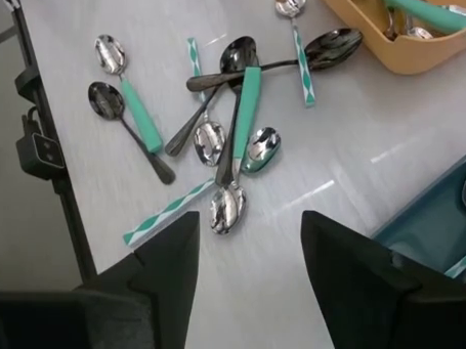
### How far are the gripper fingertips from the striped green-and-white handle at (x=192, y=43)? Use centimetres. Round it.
About 37 cm.

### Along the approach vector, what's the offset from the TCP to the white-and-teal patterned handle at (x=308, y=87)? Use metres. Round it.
Approx. 0.28 m.

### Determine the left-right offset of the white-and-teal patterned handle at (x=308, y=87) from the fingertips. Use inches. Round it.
For the white-and-teal patterned handle at (x=308, y=87): 4 in to the right.

